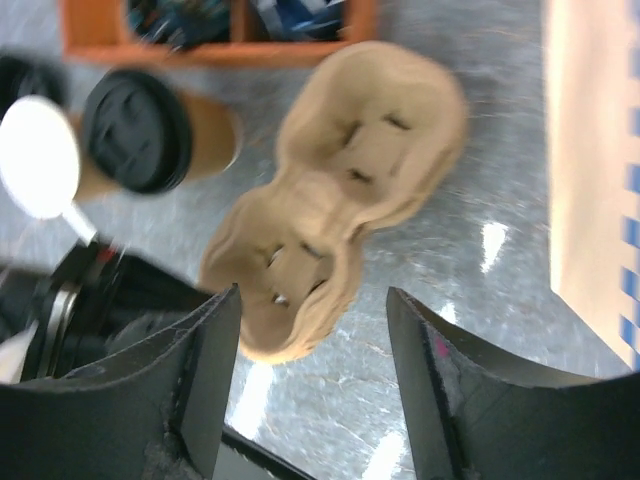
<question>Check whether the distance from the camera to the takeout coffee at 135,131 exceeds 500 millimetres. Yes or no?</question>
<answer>no</answer>
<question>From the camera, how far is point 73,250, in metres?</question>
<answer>0.201 metres</answer>
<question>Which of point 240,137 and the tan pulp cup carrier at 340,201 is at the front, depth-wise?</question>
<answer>the tan pulp cup carrier at 340,201</answer>
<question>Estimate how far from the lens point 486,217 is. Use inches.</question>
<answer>11.5 inches</answer>
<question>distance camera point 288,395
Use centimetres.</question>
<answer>38.7 centimetres</answer>
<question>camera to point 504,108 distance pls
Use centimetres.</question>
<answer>27.4 centimetres</answer>
